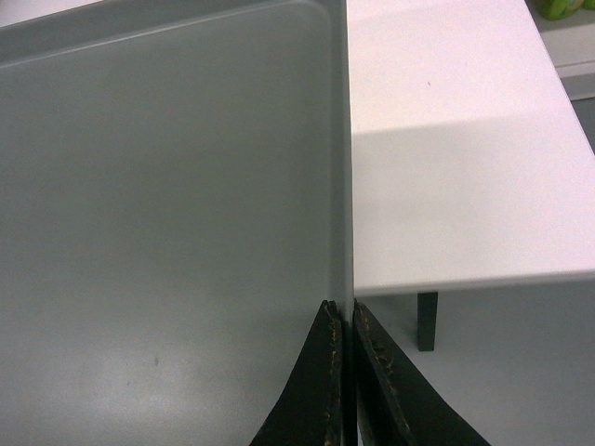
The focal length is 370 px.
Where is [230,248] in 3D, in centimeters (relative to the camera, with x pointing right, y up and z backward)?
(-2.5, -0.6, -12.4)

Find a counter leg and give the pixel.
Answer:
(426, 320)

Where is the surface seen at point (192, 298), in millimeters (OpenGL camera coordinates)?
(-36, -22, -119)

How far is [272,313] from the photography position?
4.41 inches

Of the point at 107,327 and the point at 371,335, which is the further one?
the point at 107,327

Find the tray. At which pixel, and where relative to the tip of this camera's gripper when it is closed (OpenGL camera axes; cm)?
(168, 205), offset (-6.0, 3.2, -3.8)

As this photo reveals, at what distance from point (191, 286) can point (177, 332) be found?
15mm

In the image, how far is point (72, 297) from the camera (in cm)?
13.0

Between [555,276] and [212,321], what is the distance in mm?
218

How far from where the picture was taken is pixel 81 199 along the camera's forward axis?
5.97 inches

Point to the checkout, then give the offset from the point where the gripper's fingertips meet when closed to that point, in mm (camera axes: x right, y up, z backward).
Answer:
[455, 168], offset (102, 68, -174)

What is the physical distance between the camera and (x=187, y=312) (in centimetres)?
11.7

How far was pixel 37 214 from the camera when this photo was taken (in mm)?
155

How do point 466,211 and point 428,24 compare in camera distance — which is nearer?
point 466,211

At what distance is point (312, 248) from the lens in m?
0.121

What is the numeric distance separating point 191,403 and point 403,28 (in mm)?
378

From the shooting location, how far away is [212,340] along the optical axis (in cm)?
11.1

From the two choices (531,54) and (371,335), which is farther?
(531,54)

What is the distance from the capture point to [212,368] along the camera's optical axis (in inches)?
4.27

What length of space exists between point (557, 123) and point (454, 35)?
5.13 inches
